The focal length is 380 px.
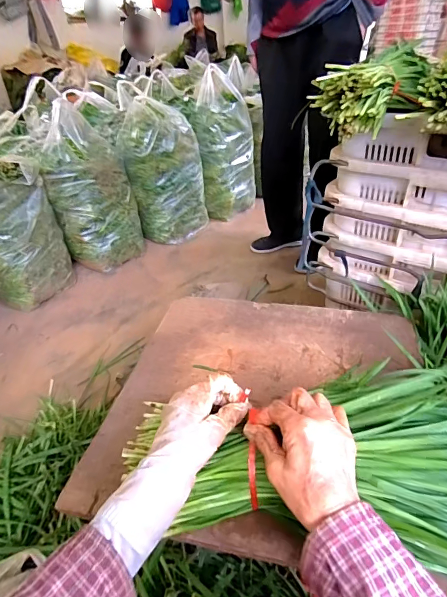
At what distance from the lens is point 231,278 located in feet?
4.813

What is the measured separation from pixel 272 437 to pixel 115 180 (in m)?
1.337

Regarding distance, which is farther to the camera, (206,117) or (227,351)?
(206,117)

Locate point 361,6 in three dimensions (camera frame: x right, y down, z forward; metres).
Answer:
(0.355, -0.752, 0.968)

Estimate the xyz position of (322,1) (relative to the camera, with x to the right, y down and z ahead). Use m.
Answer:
(0.262, -0.782, 0.993)

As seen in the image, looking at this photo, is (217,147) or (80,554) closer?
(80,554)

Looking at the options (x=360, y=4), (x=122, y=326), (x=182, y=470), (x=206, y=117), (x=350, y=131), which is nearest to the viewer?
(x=182, y=470)

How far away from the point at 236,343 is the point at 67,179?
102.6cm

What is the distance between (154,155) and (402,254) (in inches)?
42.34

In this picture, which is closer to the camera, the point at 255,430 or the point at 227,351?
the point at 255,430

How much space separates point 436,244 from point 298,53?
2.464 ft

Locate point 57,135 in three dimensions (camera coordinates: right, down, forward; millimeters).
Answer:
(-551, -540, 1248)

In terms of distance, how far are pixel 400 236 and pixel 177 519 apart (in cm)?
63.0

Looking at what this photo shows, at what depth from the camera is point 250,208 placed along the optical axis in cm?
188.6

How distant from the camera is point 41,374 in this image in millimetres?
1087

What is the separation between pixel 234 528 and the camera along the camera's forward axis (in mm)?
394

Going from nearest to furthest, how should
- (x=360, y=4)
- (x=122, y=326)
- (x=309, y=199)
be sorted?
(x=309, y=199) → (x=360, y=4) → (x=122, y=326)

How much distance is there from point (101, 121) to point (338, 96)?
1273 millimetres

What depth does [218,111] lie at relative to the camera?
63.03 inches

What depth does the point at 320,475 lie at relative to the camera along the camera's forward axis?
30.4 centimetres

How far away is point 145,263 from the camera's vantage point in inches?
62.22

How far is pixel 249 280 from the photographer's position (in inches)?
56.45

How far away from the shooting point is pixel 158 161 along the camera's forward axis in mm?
1493
